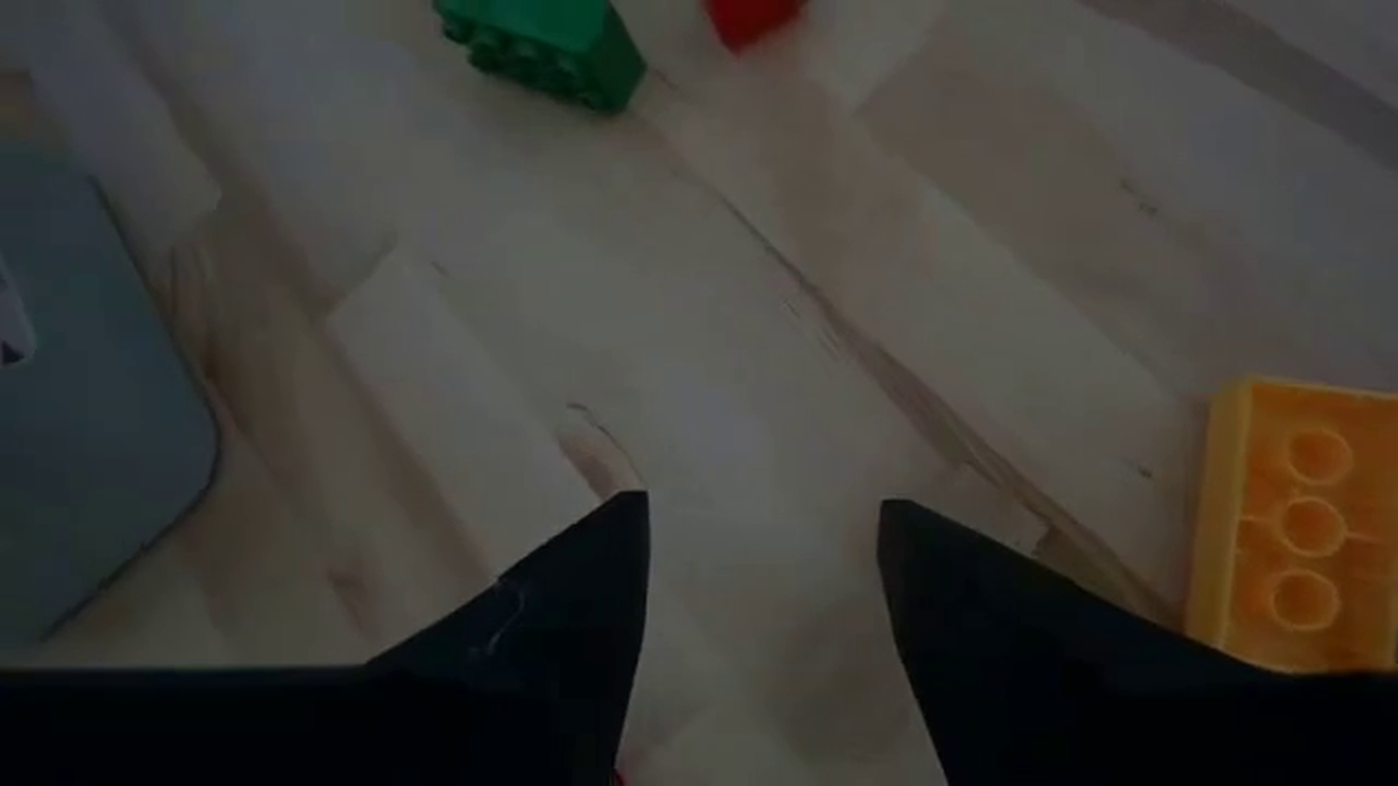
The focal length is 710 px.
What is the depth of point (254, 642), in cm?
24.3
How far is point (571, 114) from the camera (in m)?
0.249
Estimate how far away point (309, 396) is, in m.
0.256
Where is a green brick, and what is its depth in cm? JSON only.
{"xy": [555, 44], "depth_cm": 21.6}
